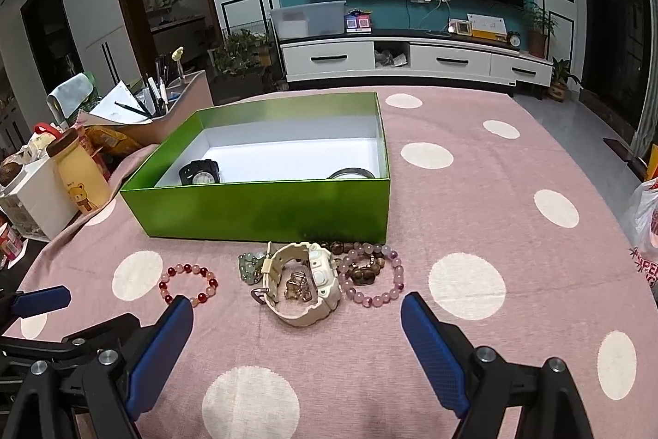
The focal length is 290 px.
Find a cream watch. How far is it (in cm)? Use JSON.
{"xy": [319, 258], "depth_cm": 20.4}
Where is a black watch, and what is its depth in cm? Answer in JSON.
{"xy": [204, 176], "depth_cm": 33.9}
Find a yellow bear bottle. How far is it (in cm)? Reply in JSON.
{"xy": [86, 185], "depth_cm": 35.9}
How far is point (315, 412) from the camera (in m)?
0.158
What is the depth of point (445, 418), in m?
0.135
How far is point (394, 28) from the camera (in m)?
1.608
